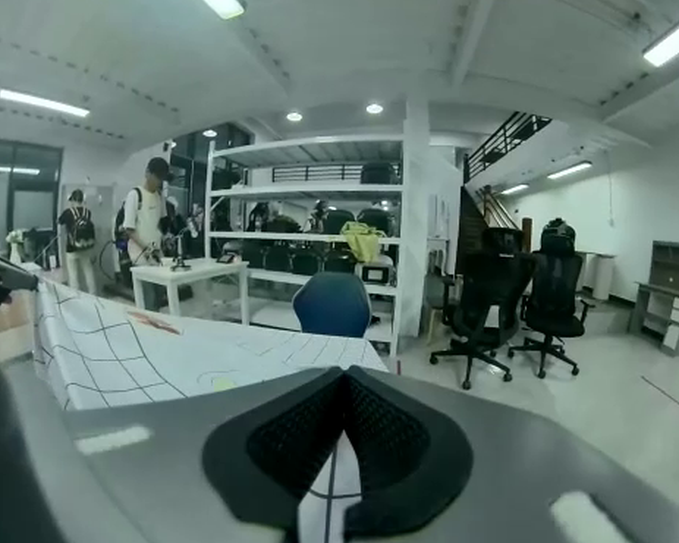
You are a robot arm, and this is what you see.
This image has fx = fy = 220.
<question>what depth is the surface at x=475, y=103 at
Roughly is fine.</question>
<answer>It's about 1.7 m away.</answer>
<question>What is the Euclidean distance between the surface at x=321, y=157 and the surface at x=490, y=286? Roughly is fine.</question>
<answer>Approximately 1.9 m.</answer>
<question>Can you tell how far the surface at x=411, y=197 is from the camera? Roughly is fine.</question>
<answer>That's 2.0 m.</answer>
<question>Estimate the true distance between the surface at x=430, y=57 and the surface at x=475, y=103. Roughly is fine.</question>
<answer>Around 0.7 m.</answer>
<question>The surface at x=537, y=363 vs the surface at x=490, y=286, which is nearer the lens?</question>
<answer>Pretty sure it's the surface at x=490, y=286.</answer>
